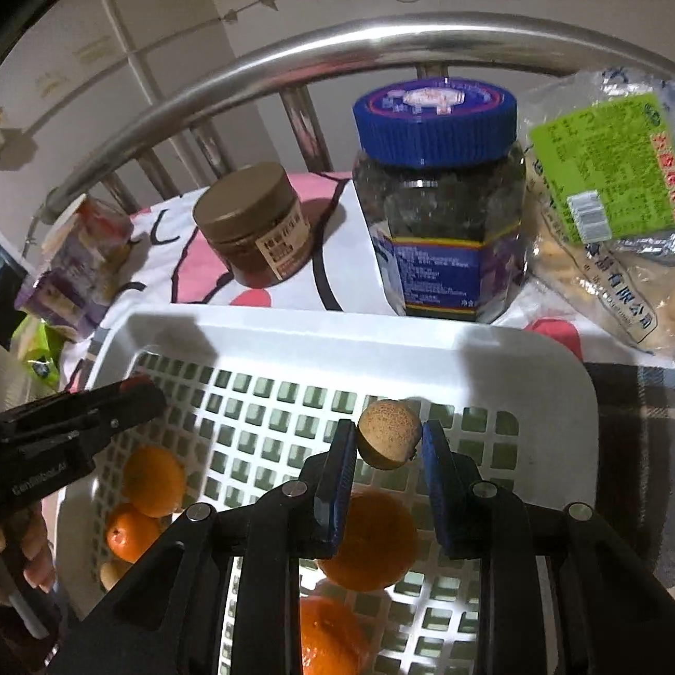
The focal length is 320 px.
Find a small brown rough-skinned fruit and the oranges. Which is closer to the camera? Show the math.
Small brown rough-skinned fruit: at (388, 435), depth ≈ 11.6 cm
Oranges: at (369, 539), depth ≈ 9.4 cm
Compare the depths: 9.4 < 11.6
Answer: oranges
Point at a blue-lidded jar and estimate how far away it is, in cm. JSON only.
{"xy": [437, 218], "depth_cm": 11.0}
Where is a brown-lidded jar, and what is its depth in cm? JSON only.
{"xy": [255, 226], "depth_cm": 17.8}
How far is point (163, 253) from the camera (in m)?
0.284
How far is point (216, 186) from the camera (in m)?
0.190
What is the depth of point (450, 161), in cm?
9.2
